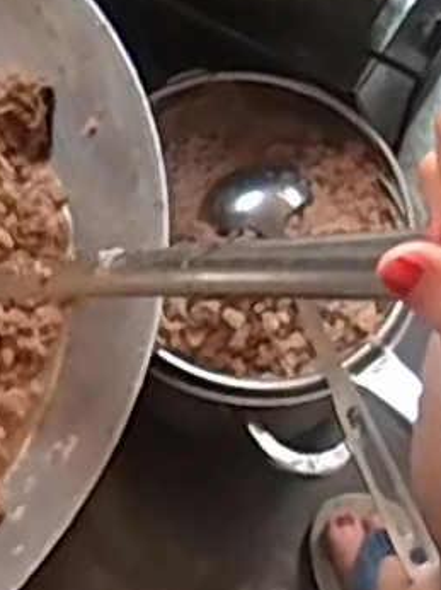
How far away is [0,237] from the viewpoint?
67.6 cm

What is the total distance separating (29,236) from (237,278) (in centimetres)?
30.4

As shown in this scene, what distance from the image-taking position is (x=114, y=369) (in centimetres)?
61.8

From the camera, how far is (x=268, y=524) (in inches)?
34.49

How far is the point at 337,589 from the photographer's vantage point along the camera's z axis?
0.843 m

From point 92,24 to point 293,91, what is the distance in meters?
0.234

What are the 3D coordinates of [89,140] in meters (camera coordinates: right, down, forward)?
(-0.085, -0.100, 0.703)

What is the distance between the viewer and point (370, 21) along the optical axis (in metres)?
0.969

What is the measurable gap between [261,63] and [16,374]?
0.429 metres

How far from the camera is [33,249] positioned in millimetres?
684

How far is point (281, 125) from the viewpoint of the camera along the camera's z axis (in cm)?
86.9

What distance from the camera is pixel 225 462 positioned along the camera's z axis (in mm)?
890

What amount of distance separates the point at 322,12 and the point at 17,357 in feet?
1.528

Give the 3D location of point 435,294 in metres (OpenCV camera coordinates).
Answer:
(0.058, -0.001, 0.304)

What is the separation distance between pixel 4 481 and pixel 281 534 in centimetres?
30.1

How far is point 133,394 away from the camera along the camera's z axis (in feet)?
1.919

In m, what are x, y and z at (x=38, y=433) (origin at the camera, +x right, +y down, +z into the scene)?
(-0.106, 0.080, 0.646)
